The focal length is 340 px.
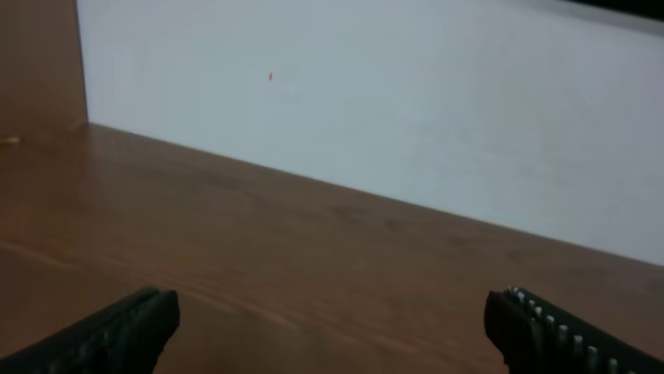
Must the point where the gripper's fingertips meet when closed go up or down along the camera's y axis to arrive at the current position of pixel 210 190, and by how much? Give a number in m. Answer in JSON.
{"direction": "up", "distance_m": 0.029}

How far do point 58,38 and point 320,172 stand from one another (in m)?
0.489

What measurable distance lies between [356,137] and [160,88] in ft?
1.196

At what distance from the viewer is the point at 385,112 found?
57.5cm

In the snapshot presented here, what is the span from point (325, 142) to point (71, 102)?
466 mm

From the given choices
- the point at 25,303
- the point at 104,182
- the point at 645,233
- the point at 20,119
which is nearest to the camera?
the point at 25,303

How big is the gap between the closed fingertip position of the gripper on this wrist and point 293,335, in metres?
0.247

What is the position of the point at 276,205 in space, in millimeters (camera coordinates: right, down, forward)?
(-91, 27, 525)

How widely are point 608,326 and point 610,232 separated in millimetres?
259

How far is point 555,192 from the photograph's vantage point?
596 millimetres

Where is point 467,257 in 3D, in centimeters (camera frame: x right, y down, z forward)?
(20.0, 10.5, 50.7)

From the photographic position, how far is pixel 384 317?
14.17 inches

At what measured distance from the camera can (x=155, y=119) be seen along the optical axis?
630 millimetres

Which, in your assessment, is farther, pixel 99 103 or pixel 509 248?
pixel 99 103

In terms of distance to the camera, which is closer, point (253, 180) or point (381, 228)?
point (381, 228)

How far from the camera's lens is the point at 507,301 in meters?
0.084

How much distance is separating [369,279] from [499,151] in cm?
34.1

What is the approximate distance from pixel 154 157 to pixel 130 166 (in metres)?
0.053

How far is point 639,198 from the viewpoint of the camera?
583mm

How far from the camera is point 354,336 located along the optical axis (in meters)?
0.330

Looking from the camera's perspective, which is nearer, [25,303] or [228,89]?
[25,303]

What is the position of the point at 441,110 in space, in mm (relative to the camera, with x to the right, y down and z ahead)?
(178, -128, 563)

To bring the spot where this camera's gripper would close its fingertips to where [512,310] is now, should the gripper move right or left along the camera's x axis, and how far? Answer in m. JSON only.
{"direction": "right", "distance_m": 0.044}

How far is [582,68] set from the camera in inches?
20.17

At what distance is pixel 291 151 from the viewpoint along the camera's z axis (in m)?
0.622

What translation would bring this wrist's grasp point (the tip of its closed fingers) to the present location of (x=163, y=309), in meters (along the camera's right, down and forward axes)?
(-0.042, -0.003, -0.010)

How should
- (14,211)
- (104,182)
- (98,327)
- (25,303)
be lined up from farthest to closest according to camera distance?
(104,182) → (14,211) → (25,303) → (98,327)
